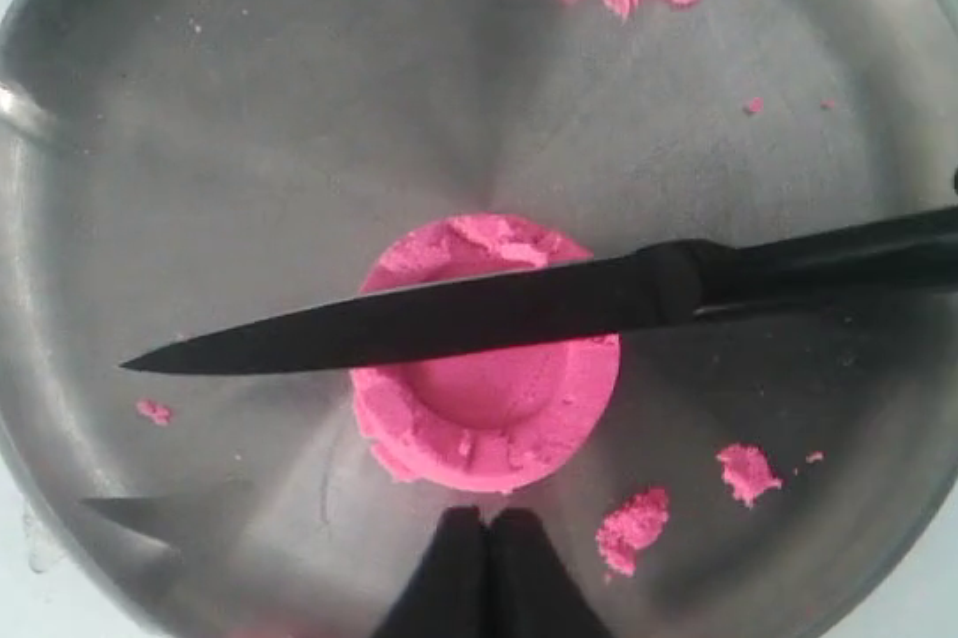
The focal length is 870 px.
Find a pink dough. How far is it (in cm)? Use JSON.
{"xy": [631, 529], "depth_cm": 21.1}
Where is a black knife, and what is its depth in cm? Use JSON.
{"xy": [667, 283], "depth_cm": 17.4}
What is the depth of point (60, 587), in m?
0.214
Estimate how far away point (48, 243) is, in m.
0.223
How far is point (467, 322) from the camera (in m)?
0.176
